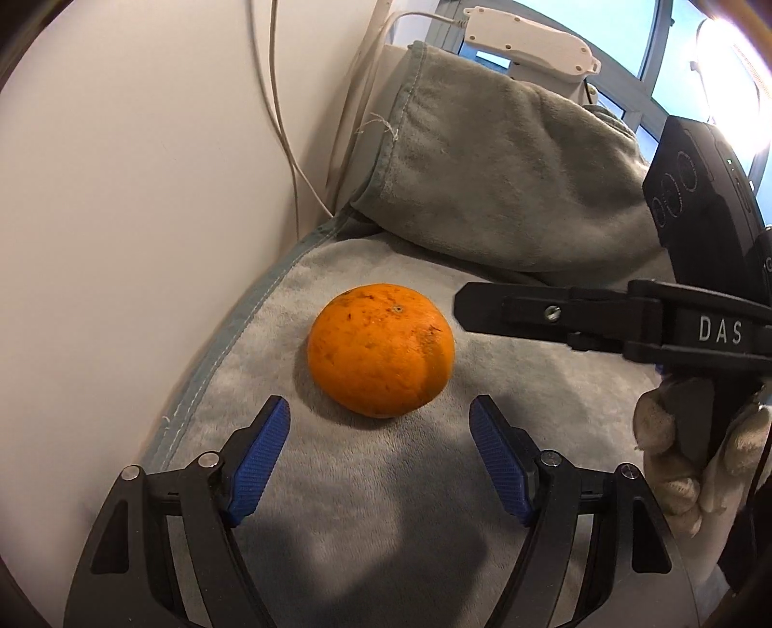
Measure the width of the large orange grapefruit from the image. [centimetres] 6.7 cm
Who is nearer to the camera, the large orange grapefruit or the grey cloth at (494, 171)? the large orange grapefruit
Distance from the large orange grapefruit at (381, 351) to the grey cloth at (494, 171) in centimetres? 19.4 cm
